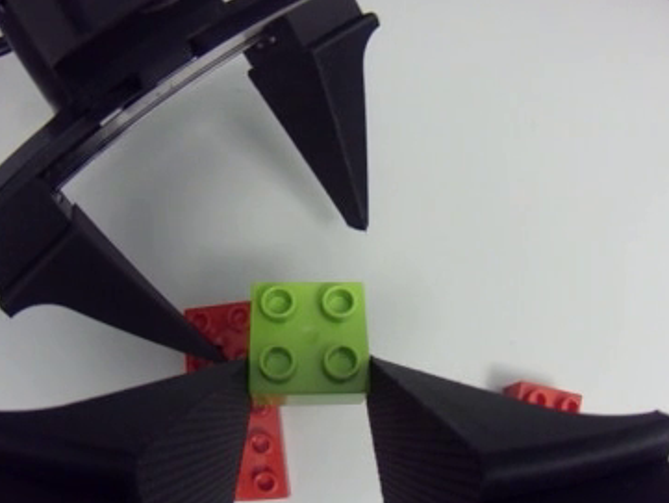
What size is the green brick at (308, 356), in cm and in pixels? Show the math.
True span ≈ 3.2 cm
Endpoints: (308, 283), (308, 401)
Apparent span = 401 − 283 = 118 px
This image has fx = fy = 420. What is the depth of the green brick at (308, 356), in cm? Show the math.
Distance from the camera = focal length × true span / apparent span = 420 × 3.2 / 118 = 11.4 cm
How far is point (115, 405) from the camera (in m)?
0.06
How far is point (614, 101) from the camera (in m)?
0.23
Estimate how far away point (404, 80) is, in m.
0.24
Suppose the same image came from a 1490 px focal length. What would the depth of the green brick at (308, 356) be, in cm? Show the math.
Distance from the camera = focal length × true span / apparent span = 1490 × 3.2 / 118 = 40.4 cm
